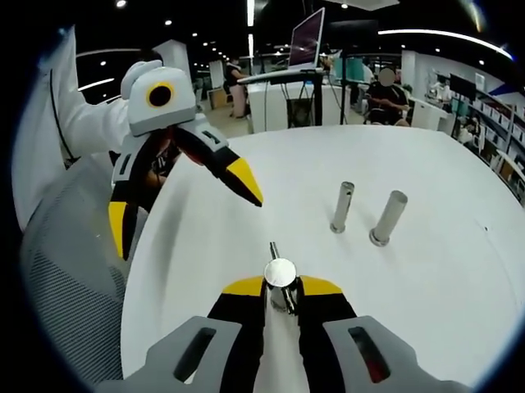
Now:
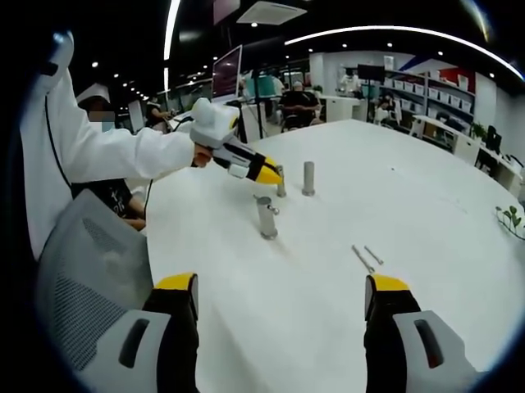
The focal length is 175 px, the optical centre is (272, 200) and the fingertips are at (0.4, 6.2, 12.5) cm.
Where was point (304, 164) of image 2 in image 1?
[391, 193]
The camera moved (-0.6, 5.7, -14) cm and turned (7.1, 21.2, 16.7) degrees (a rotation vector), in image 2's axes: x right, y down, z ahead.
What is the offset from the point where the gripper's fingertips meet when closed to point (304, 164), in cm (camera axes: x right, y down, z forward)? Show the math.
Same point in image 1: (391, 193)
Lens distortion: significant, but it mostly cancels in the depth
With the camera's turn undone = (391, 193) rotated by (-7.1, -21.2, -16.7) degrees = (310, 194)
Parallax in y = 194 − 164 = 30 px
Pixels from centre = 194 − 200 = -6 px
Depth = (focal length × move down − pixels from centre × move ahead) ÷ parallax = (175 × 5.7 − (-6) × (-14)) ÷ 30 = (997.5 − 84) ÷ 30 = 913.5 ÷ 30 = 30.4 cm
Right of the camera ≈ 5.8 cm
Down from the camera ≈ -6.6 cm
From the fingertips = (right, down, depth) − fingertips = (5.8, -6.6, 30.4) − (0.4, 6.2, 12.5) = (5.4, -12.8, 17.9) cm
Between the fingers? no
